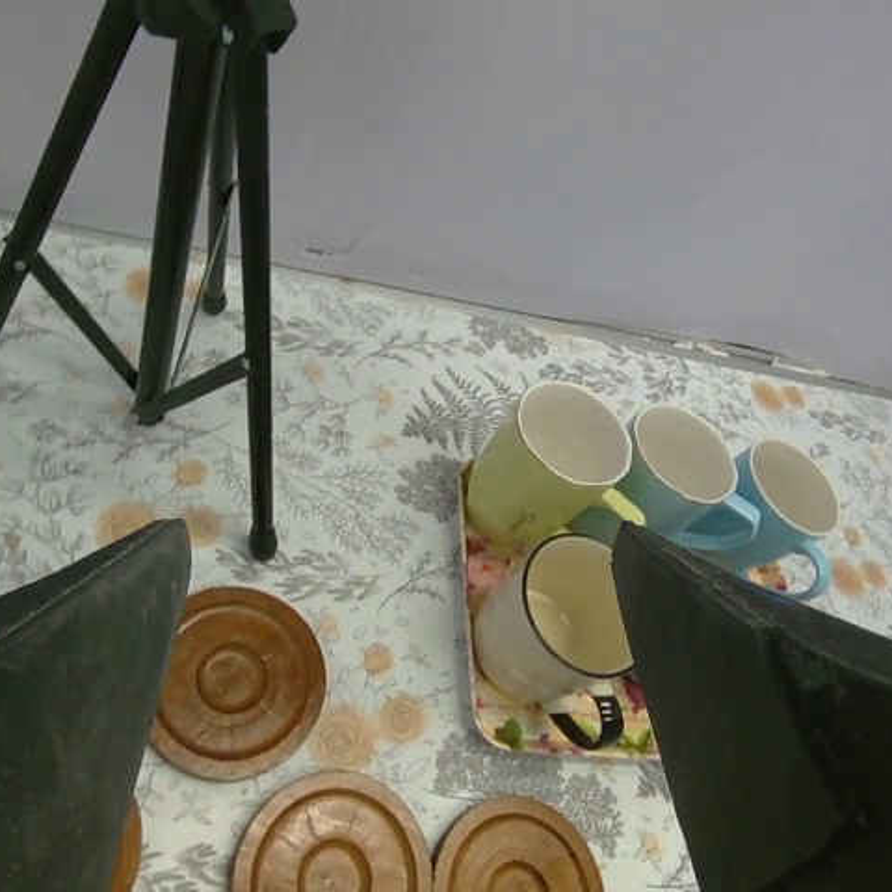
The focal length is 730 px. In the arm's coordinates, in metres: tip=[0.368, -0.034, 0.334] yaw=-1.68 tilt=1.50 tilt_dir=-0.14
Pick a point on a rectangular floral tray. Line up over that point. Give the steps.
Rectangular floral tray: at (517, 725)
Where the gripper would land: (195, 803)
Gap right in the image ≈ 0.194 m
Gap up in the image ≈ 0.058 m
Image right, in the arm's axes = (cos(yaw), sin(yaw)) = (cos(-1.68), sin(-1.68)) = (-0.109, -0.994)
Image up, in the arm's axes = (-sin(yaw), cos(yaw)) = (0.994, -0.109)
Move = gap right × image right + gap up × image up = 0.194 × (-0.109, -0.994) + 0.058 × (0.994, -0.109) = (0.037, -0.199) m
Goal = tip + move = (0.368, -0.034) + (0.037, -0.199) = (0.405, -0.233) m
Distance to move = √(0.037² + (-0.199)²) = 0.202 m
Already lined up (within 0.02 m)? 0.202 ≥ 0.02, so no
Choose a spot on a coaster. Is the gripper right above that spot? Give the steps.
Coaster: at (244, 688)
Where the gripper would land: (195, 803)
Gap right in the image ≈ 0.016 m
Gap up in the image ≈ 0.061 m
Image right, in the arm's axes = (cos(yaw), sin(yaw)) = (cos(-1.68), sin(-1.68)) = (-0.109, -0.994)
Image up, in the arm's axes = (-sin(yaw), cos(yaw)) = (0.994, -0.109)
Move = gap right × image right + gap up × image up = 0.016 × (-0.109, -0.994) + 0.061 × (0.994, -0.109) = (0.059, -0.023) m
Goal = tip + move = (0.368, -0.034) + (0.059, -0.023) = (0.427, -0.057) m
Distance to move = √(0.059² + (-0.023)²) = 0.063 m
Lined up (within 0.02 m)? 0.063 ≥ 0.02, so no
